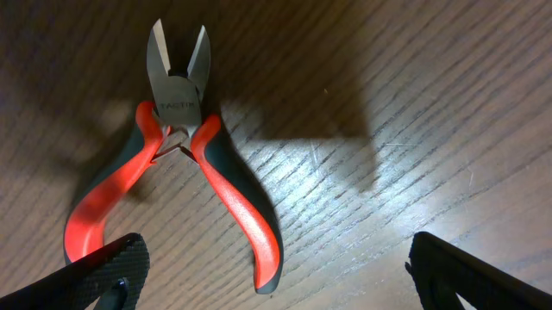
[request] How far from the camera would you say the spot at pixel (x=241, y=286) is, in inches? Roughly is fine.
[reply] The camera is 5 in from the spot at pixel (x=241, y=286).
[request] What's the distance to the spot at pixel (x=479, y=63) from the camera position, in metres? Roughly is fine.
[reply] The camera is 0.09 m from the spot at pixel (x=479, y=63).
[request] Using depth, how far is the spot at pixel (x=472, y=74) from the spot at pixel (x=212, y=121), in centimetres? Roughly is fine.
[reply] Around 9 cm, point to point.
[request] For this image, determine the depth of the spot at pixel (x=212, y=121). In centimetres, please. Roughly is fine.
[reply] The camera is 9 cm from the spot at pixel (x=212, y=121).
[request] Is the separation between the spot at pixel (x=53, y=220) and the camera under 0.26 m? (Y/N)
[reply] Y
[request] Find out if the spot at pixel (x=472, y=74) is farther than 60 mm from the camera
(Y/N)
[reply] Y
